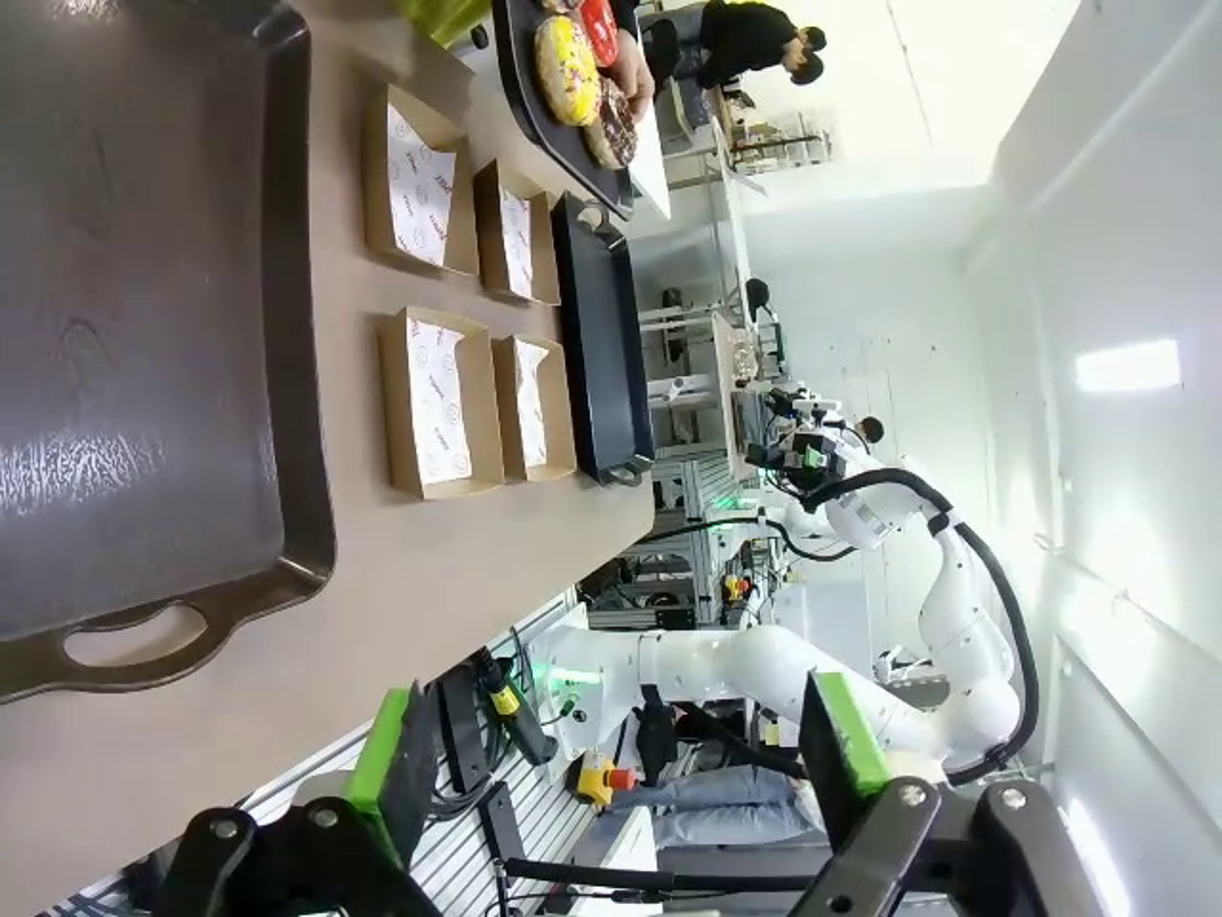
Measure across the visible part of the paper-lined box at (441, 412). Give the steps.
Real span ≈ 15.8 cm
Opposite edges: (433, 311), (449, 498)
Span in the image = √((449 - 433)² + (498 - 311)²) = 188 px
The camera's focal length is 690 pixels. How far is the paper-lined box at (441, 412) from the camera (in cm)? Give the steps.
Distance from the camera = focal length × real span / span in the image = 690 × 15.8 / 188 = 58.0 cm
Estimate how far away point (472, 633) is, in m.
0.58
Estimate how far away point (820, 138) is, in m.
3.82
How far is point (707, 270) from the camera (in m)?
4.28
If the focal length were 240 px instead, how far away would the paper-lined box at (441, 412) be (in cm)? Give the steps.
Distance from the camera = focal length × real span / span in the image = 240 × 15.8 / 188 = 20.2 cm
